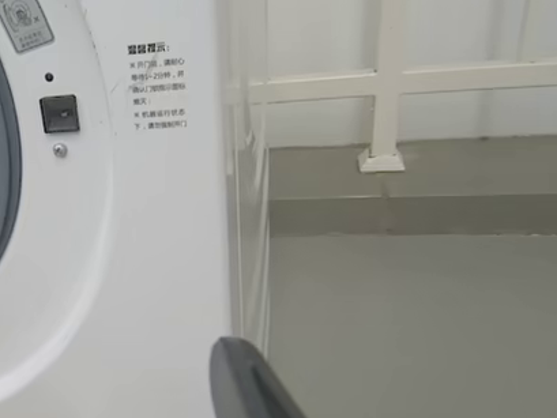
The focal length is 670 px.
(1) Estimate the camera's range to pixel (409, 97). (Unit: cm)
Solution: I'd say 121.3 cm.
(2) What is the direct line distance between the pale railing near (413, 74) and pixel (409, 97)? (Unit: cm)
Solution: ~10.1 cm
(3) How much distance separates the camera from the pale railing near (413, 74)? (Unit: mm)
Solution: Roughly 1115 mm from the viewpoint.
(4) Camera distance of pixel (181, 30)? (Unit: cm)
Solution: Pixel (181, 30) sits about 32.7 cm away.
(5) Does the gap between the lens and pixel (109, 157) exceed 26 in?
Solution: No.
